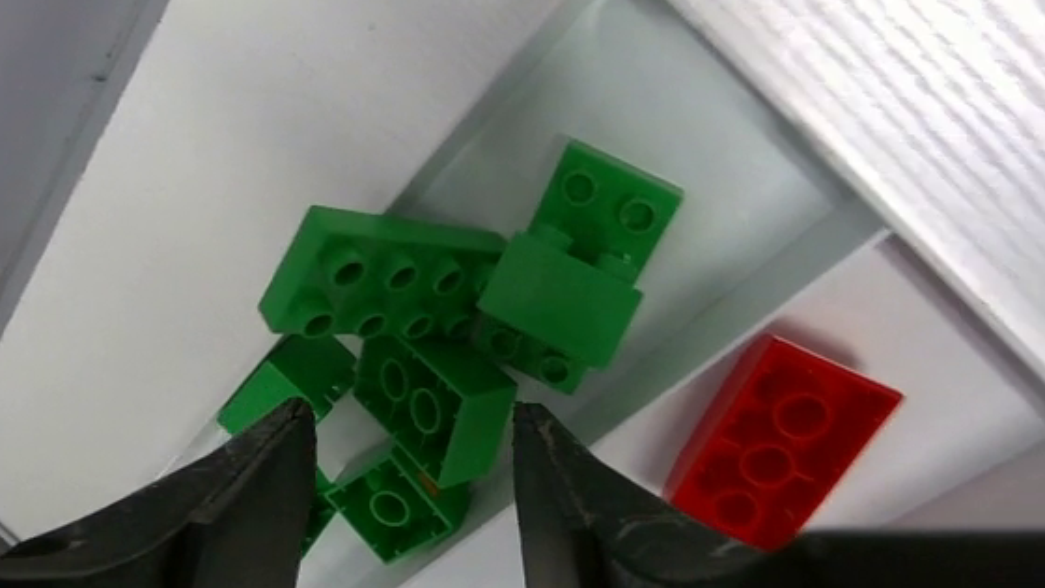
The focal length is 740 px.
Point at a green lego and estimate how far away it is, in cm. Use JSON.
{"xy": [359, 273], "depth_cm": 16.6}
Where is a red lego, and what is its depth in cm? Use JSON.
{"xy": [794, 417], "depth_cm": 17.8}
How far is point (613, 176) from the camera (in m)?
0.178
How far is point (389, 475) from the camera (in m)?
0.229
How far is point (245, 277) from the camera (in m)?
0.240
